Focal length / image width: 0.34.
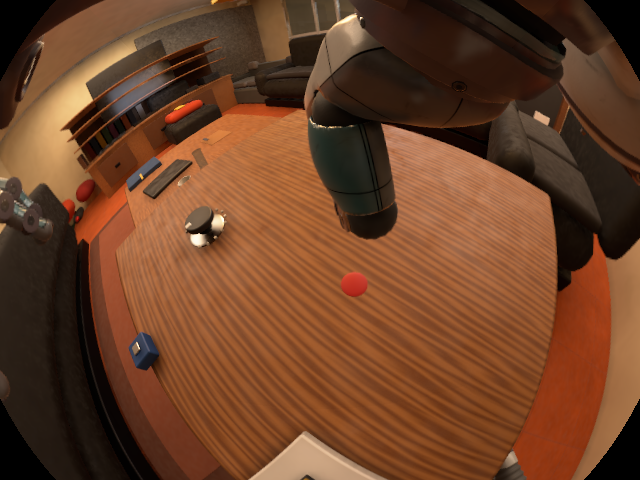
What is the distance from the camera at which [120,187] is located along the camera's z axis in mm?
2733

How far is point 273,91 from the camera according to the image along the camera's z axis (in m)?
2.856

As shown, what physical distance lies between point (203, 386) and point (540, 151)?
189.3 cm

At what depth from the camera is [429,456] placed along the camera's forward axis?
5.68 inches

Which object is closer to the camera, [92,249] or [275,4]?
[92,249]

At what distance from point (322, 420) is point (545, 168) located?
1.503 metres

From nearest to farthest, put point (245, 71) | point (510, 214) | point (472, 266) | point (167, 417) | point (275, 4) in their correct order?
point (472, 266), point (510, 214), point (167, 417), point (275, 4), point (245, 71)

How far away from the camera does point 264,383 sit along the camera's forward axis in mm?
238

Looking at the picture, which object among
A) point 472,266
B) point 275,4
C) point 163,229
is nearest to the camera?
point 472,266

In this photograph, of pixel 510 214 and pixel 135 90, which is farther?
pixel 135 90

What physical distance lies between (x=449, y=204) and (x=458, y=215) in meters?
0.032

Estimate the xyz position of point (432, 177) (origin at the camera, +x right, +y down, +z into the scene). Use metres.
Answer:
(0.258, -0.143, 0.433)

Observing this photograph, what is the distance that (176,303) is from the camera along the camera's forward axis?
326mm

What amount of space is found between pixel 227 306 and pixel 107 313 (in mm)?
2031

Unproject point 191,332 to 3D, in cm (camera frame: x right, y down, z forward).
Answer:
(-21.3, 15.4, 29.0)

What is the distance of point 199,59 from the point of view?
320.8 cm

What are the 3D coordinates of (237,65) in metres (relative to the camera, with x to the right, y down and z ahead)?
(-2.248, -4.755, 4.198)

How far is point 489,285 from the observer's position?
10.56 inches

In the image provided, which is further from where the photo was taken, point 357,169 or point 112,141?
point 112,141

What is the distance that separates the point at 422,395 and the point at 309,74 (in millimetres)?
3338

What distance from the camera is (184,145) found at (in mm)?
1768

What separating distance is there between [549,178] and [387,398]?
4.334ft

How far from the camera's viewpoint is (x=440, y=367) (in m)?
0.218
